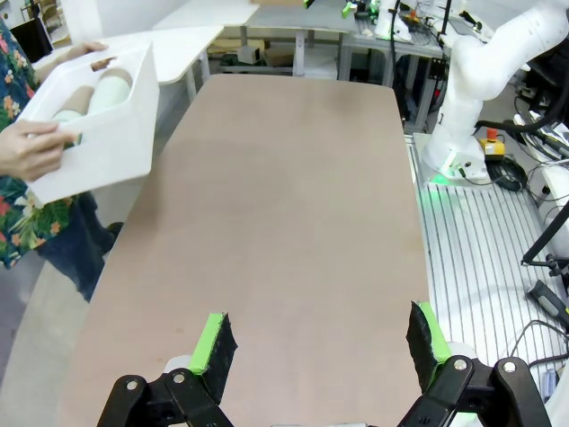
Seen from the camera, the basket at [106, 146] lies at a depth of seventeen inches.
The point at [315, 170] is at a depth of twenty-eight inches.
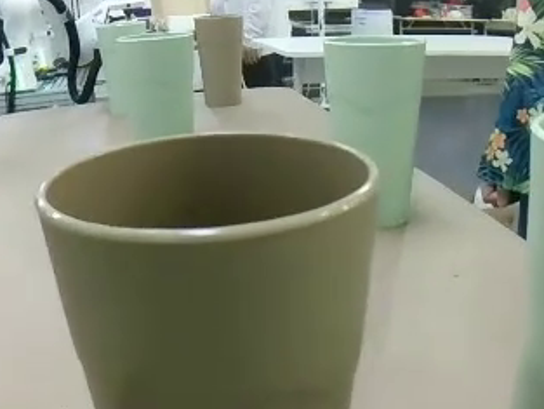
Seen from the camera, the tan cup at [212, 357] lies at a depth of five inches.
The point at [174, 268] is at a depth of five inches.
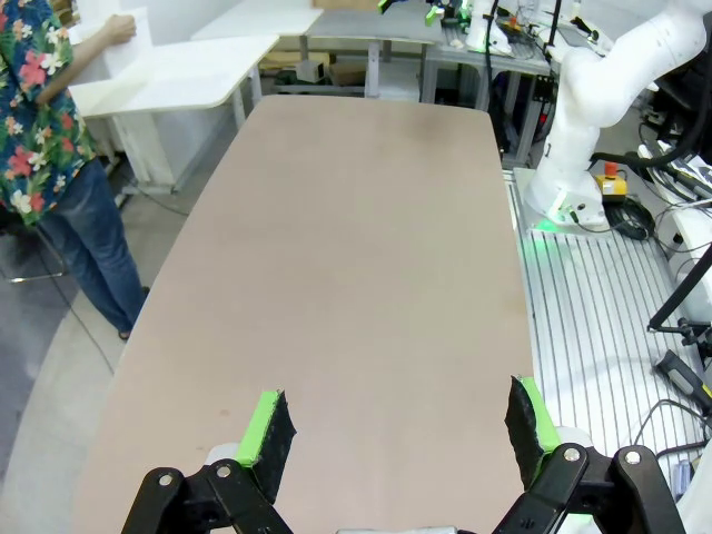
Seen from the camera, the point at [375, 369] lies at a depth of twenty-one inches.
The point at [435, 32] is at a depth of sixty-four inches.
